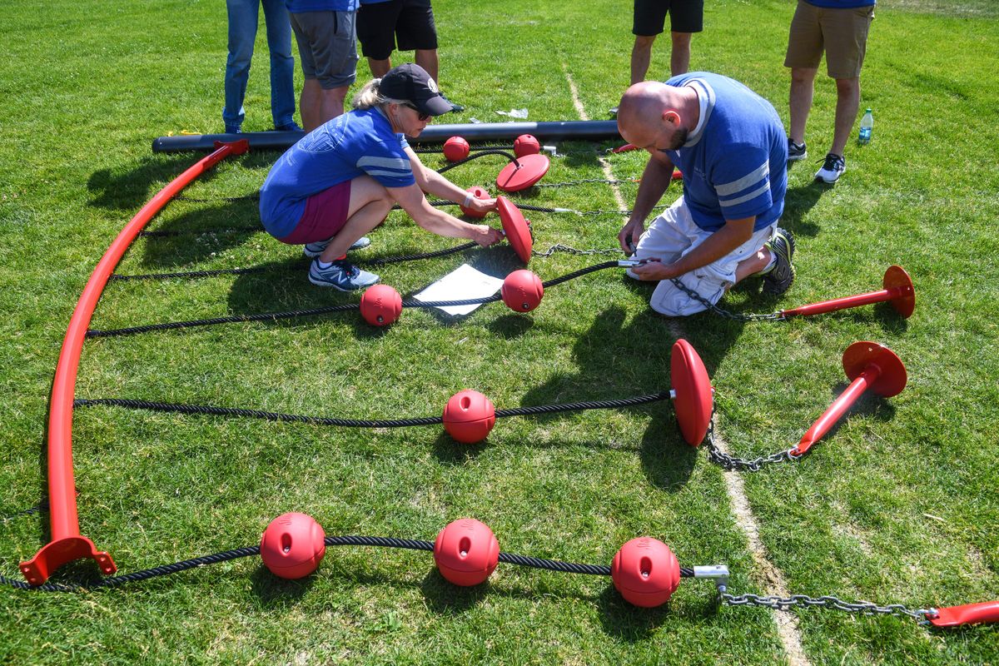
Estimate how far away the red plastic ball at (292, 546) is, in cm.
271.1
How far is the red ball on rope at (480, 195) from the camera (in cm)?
525.4
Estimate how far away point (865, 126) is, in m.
6.719
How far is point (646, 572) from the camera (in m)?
2.572
